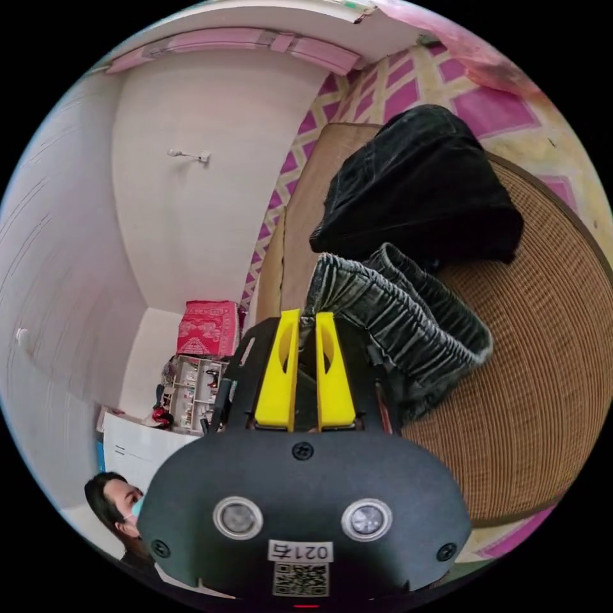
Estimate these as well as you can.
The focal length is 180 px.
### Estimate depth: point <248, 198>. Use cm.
170

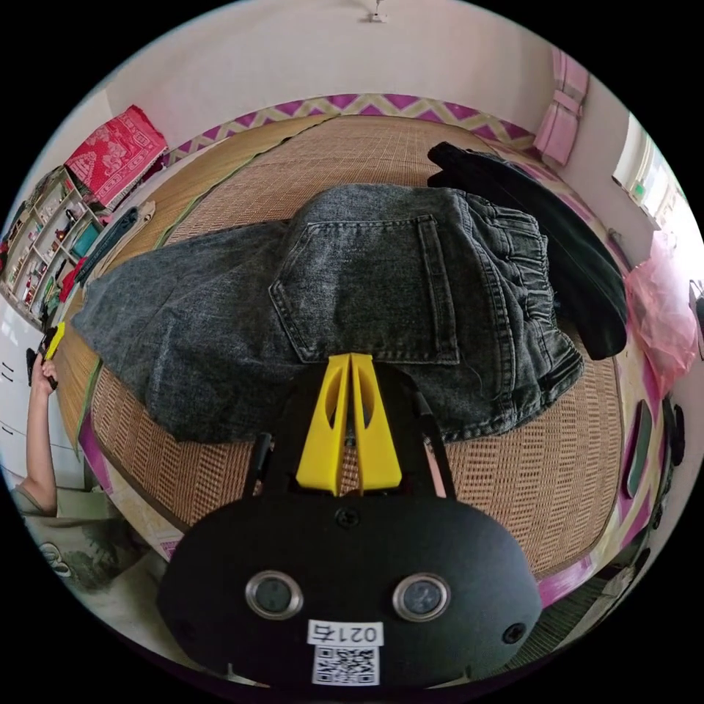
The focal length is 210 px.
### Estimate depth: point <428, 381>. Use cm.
21

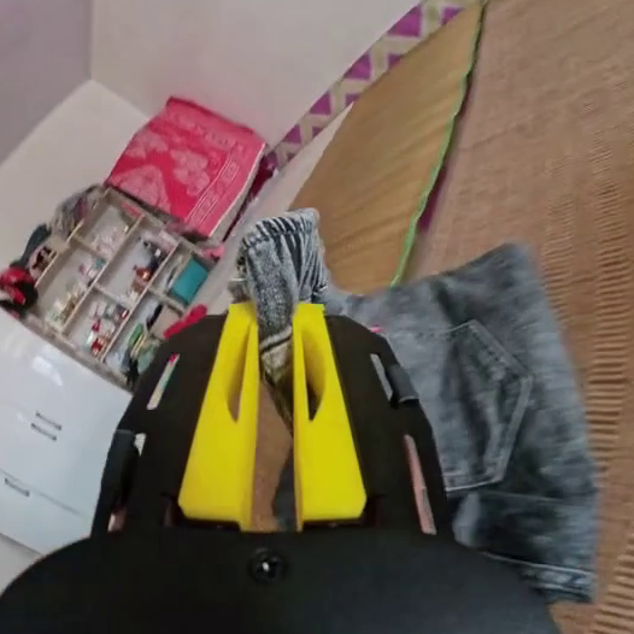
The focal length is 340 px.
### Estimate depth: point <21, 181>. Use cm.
239

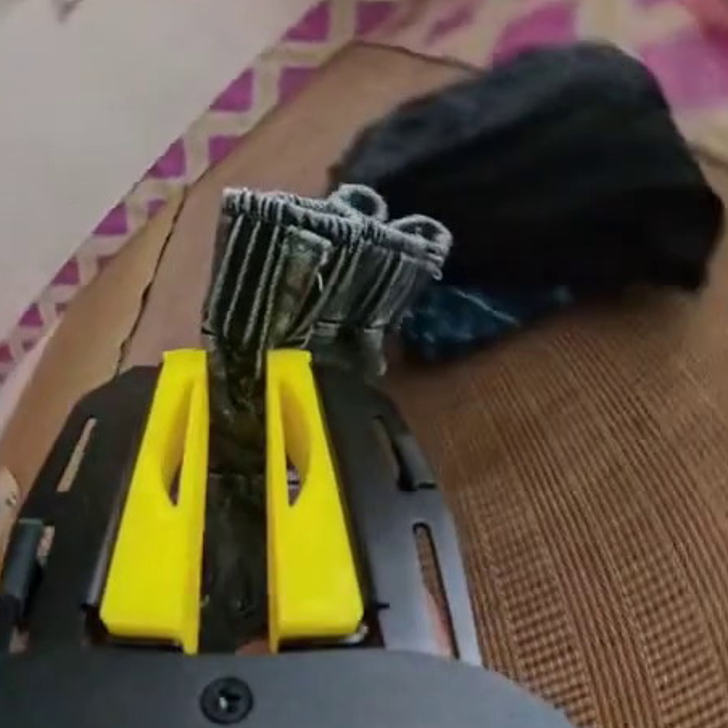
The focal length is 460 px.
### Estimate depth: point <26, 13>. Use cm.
128

